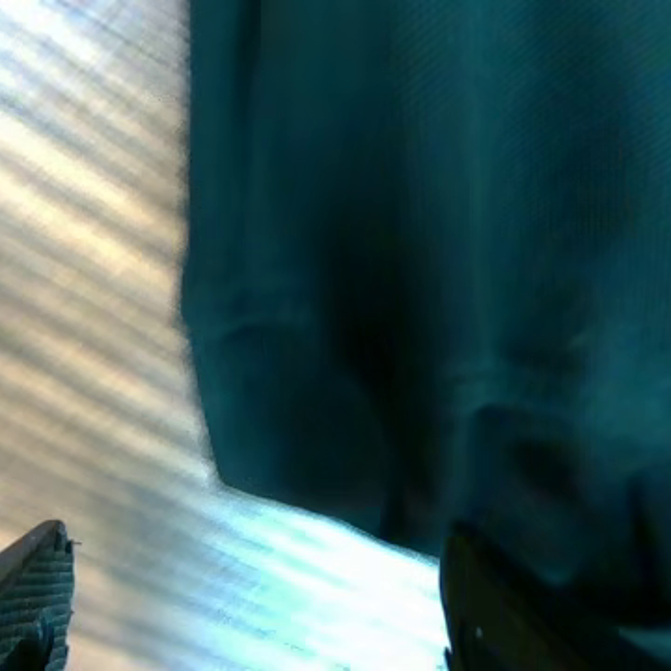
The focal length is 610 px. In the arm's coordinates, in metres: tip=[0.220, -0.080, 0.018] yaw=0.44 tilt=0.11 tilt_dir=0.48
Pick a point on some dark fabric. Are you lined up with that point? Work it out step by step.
Dark fabric: at (506, 224)
Where the gripper would land: (240, 436)
Offset right in the picture ≈ 0.049 m
Offset up in the picture ≈ 0.043 m
Picture right, in the arm's axes = (cos(yaw), sin(yaw)) = (cos(0.44), sin(0.44)) = (0.905, 0.426)
Picture up, in the arm's axes = (-sin(yaw), cos(yaw)) = (-0.426, 0.905)
Move = offset right × picture right + offset up × picture up = 0.049 × (0.905, 0.426) + 0.043 × (-0.426, 0.905) = (0.026, 0.060) m
New position = tip + move = (0.220, -0.080) + (0.026, 0.060) = (0.246, -0.020) m
Distance to move = √(0.026² + 0.060²) = 0.065 m
Lined up (within 0.02 m)? 0.065 ≥ 0.02, so no
